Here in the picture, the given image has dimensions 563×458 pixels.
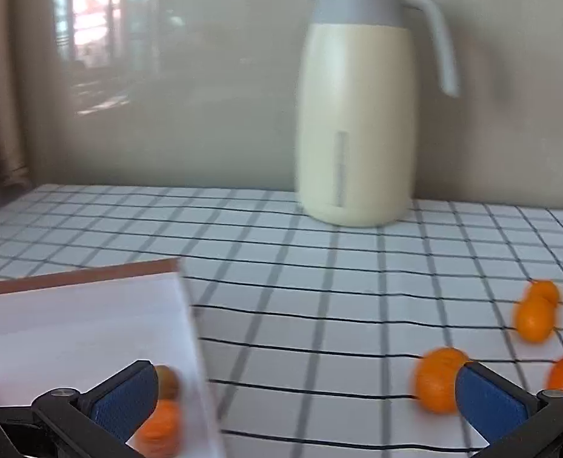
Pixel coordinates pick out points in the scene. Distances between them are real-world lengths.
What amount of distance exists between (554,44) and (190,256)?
0.53 m

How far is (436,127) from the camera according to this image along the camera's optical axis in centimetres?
56.7

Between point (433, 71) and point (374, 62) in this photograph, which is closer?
point (374, 62)

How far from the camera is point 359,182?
466 millimetres

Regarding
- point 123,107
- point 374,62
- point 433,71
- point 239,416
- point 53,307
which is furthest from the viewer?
point 123,107

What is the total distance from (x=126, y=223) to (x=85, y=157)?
240 mm

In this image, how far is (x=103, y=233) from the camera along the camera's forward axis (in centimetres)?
48.6

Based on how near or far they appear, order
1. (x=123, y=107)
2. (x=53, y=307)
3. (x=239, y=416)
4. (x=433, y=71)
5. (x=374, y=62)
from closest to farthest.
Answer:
(x=239, y=416) → (x=53, y=307) → (x=374, y=62) → (x=433, y=71) → (x=123, y=107)

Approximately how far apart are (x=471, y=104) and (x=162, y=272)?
0.45 m

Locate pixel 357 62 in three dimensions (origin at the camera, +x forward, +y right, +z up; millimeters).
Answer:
(429, 74, 167)

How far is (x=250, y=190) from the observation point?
1.987 ft

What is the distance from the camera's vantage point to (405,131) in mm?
466

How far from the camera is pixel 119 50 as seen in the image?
0.61 m

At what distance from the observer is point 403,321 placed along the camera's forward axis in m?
0.33

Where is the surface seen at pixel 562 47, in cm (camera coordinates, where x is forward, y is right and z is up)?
(48.9, 37.0, 25.1)

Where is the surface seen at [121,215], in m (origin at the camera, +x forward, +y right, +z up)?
(0.535, -0.197, 0.018)

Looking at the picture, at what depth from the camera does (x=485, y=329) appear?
0.32m

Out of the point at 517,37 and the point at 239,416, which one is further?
the point at 517,37

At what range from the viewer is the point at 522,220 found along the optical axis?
0.51 metres

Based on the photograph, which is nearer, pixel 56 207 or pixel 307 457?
pixel 307 457

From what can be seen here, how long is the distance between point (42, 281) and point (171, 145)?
14.97 inches

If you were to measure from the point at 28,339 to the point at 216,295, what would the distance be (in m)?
0.16

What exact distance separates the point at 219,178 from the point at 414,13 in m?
0.35
